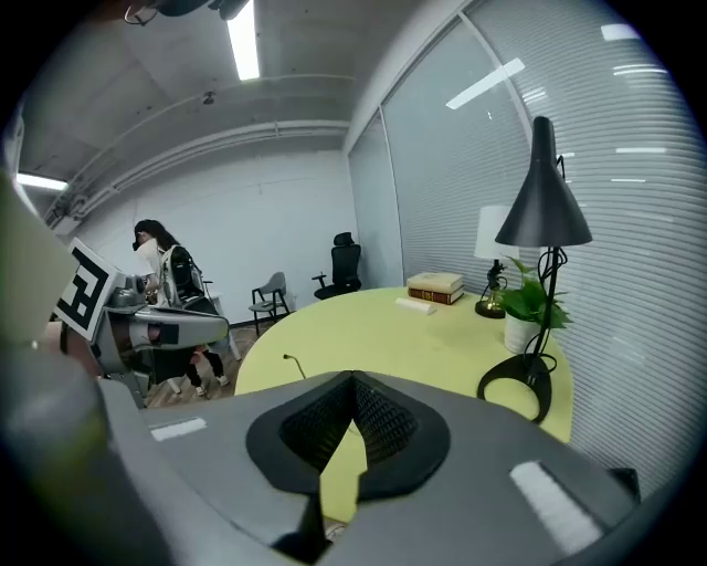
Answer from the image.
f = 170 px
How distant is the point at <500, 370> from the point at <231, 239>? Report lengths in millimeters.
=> 2985
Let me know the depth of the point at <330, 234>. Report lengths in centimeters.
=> 253.3
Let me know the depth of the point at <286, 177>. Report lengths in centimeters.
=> 217.9
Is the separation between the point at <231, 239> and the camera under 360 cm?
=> Yep
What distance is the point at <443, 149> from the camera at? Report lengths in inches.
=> 30.6
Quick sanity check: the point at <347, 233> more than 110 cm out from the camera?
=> Yep
